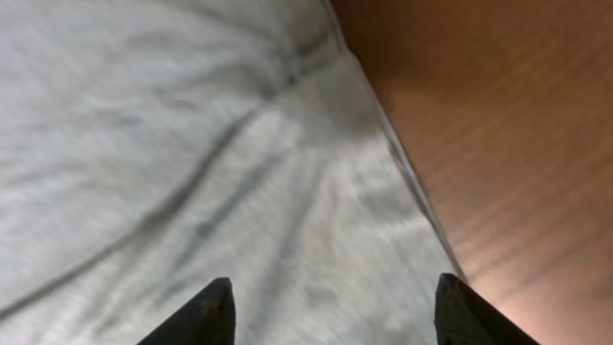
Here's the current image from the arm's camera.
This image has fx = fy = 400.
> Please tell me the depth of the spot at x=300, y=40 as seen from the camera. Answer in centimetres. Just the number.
15.3
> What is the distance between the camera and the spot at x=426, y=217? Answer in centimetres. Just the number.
16.2
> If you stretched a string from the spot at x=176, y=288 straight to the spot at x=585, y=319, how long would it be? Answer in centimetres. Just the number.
18.1
